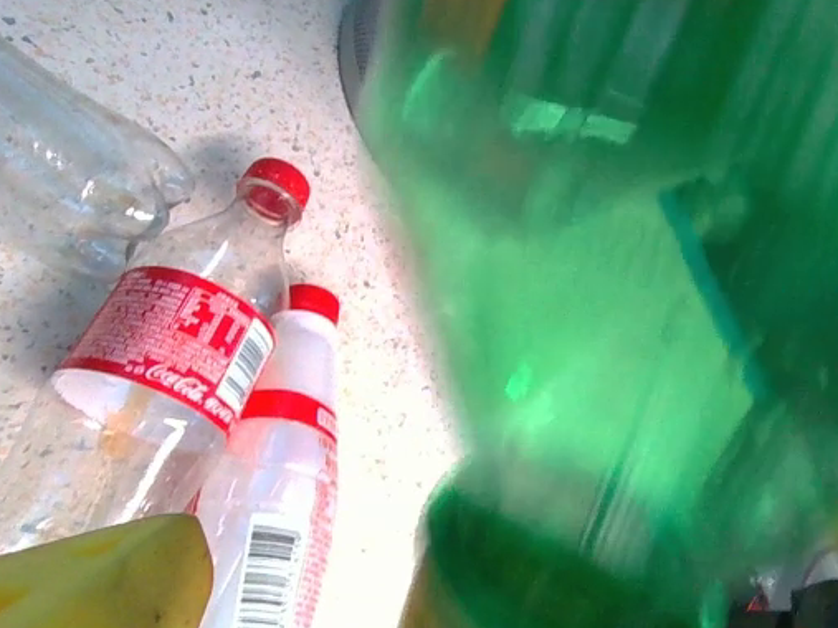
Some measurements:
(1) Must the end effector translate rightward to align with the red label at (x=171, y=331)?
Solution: no
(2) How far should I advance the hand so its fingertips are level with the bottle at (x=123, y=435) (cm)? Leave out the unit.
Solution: 9.9
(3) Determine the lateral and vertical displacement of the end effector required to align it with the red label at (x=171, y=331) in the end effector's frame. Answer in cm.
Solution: left by 12.3, down by 3.1
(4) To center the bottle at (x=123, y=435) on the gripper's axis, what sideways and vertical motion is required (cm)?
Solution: left by 13.2, down by 5.6
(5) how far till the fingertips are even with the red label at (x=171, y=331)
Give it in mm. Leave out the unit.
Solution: 125
